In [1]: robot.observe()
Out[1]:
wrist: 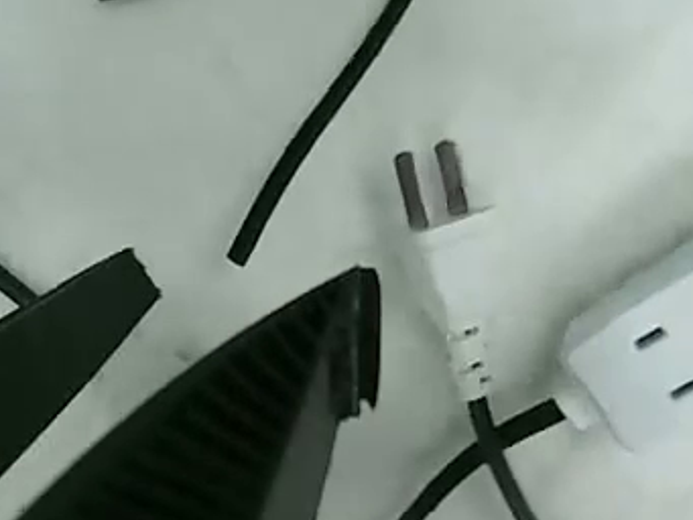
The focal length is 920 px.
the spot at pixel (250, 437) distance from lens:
4 inches
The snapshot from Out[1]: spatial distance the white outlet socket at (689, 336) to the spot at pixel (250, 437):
5 inches
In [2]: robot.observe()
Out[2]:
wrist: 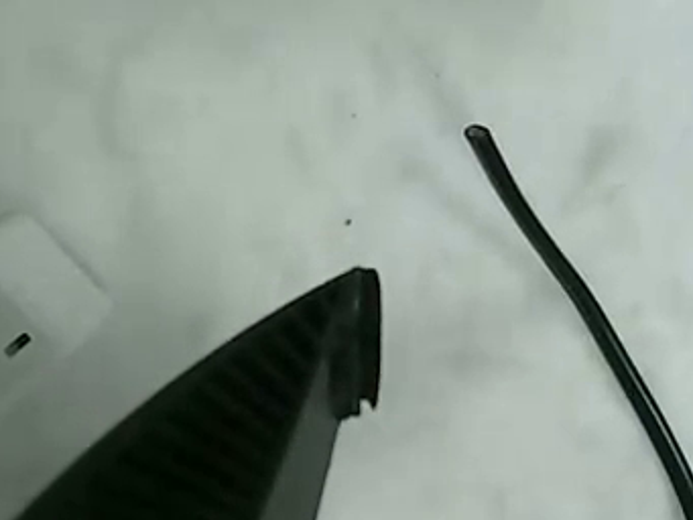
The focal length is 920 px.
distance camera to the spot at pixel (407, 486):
9 inches
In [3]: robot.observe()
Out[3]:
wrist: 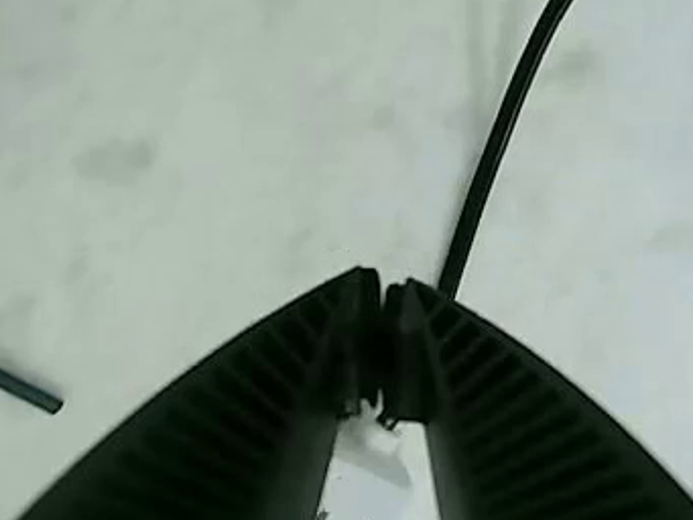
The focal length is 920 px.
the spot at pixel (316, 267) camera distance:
10 inches
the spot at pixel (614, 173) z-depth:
10 inches
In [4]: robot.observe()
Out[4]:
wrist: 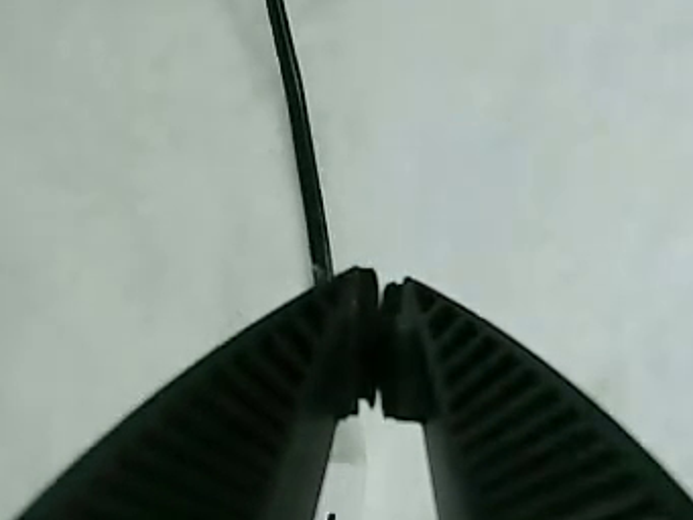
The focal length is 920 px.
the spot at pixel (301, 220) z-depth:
10 inches
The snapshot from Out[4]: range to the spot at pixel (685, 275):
10 inches
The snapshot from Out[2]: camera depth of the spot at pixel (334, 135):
8 inches
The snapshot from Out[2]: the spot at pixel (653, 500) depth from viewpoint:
9 inches
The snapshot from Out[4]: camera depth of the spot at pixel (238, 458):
4 inches
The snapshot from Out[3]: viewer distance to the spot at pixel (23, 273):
9 inches
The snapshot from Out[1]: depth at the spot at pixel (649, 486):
9 inches
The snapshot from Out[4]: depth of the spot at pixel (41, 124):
9 inches
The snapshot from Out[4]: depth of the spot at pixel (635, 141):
10 inches
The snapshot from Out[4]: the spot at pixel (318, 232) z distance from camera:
10 inches
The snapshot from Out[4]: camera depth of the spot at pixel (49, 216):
10 inches
